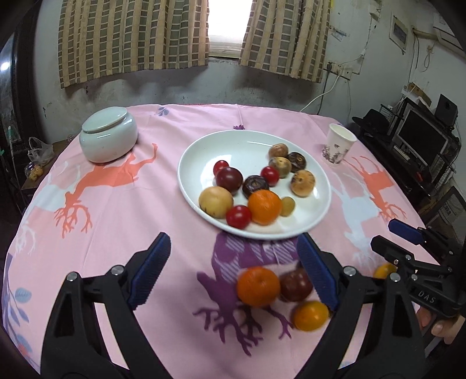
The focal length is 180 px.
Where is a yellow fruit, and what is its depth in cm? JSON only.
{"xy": [310, 315], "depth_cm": 13.4}
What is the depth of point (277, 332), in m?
0.141
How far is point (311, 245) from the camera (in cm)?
9.5
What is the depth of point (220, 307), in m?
0.160
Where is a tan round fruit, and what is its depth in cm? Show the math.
Position in the image: (303, 183)
Opposite edges: (297, 196), (308, 170)
Size in pixels = sqrt((308 - 297)^2 + (196 - 170)^2) = 28 px
Actual size ≈ 4.7 cm
Depth = focal length * actual size / size in pixels = 180 * 4.7 / 28 = 30.2 cm
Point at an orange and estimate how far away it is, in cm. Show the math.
Position in the image: (264, 207)
Opposite edges: (261, 189), (270, 224)
Size in pixels = sqrt((270 - 261)^2 + (224 - 189)^2) = 36 px
Actual size ≈ 4.7 cm
Depth = focal length * actual size / size in pixels = 180 * 4.7 / 36 = 23.5 cm
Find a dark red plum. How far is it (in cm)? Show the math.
Position in the image: (229, 178)
Opposite edges: (217, 171), (241, 185)
Size in pixels = sqrt((241 - 217)^2 + (185 - 171)^2) = 28 px
Actual size ≈ 3.9 cm
Depth = focal length * actual size / size in pixels = 180 * 3.9 / 28 = 25.1 cm
